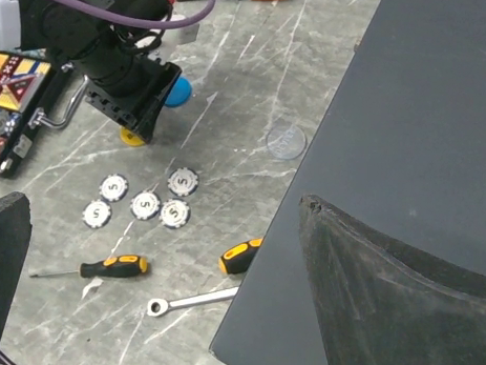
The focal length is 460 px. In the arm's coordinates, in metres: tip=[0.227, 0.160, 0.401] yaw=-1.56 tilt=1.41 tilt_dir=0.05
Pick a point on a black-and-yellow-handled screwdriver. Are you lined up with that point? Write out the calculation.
Black-and-yellow-handled screwdriver: at (126, 266)
Where the gripper would land, going straight down: (212, 269)
Gap right in the picture ~ -0.158 m
Gap up in the picture ~ 0.091 m
Picture right, in the arm's axes = (cos(yaw), sin(yaw)) = (cos(-1.56), sin(-1.56)) = (0.011, -1.000)
Picture up, in the arm's axes = (-sin(yaw), cos(yaw)) = (1.000, 0.011)
Move = gap right * picture right + gap up * picture up = -0.158 * (0.011, -1.000) + 0.091 * (1.000, 0.011) = (0.089, 0.159) m
New position = tip + move = (0.227, 0.160) + (0.089, 0.159) = (0.316, 0.319) m
Length of the move = sqrt(0.089**2 + 0.159**2) = 0.182 m
Lined up (within 0.02 m)? 0.182 >= 0.02, so no
